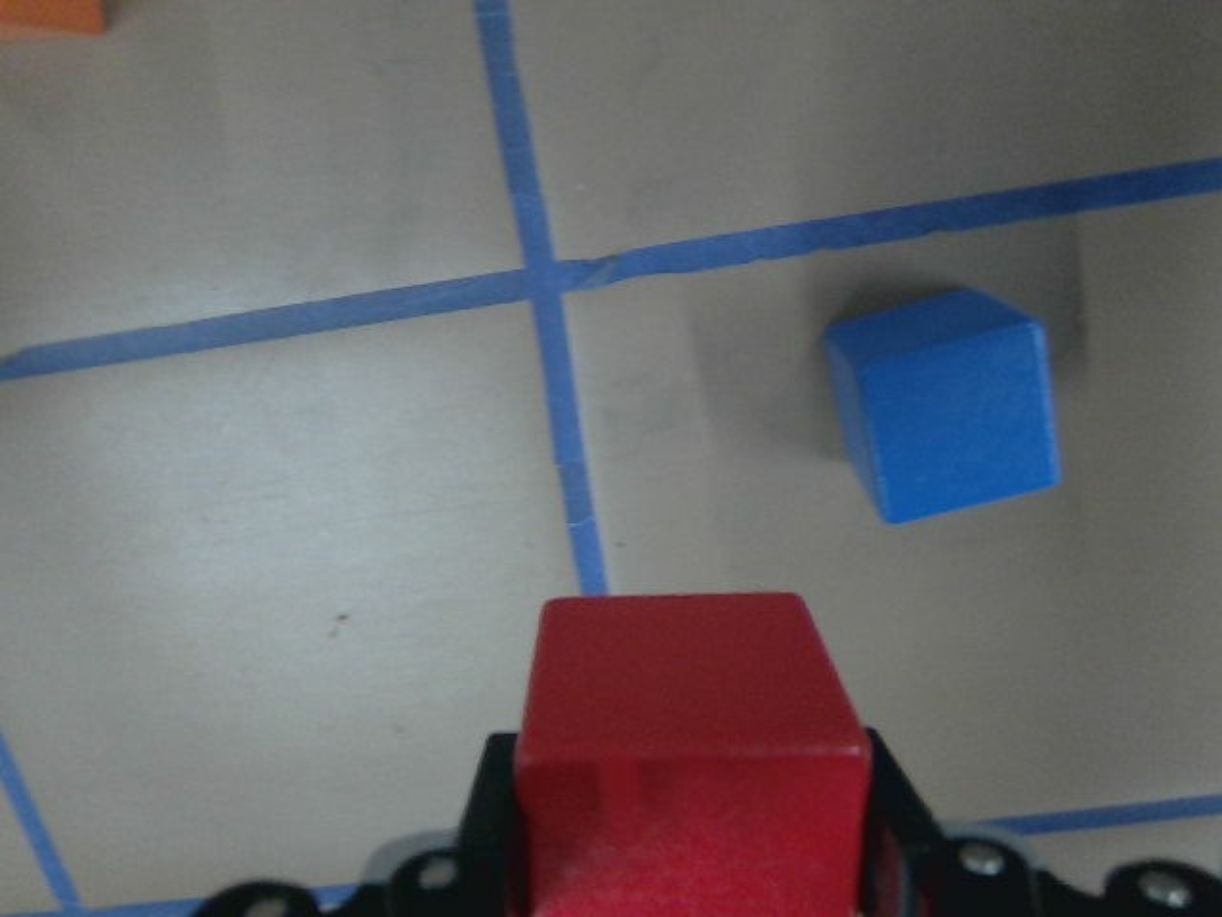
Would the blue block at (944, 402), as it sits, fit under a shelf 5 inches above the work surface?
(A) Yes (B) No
(A)

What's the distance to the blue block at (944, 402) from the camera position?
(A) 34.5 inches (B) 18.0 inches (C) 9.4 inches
(C)

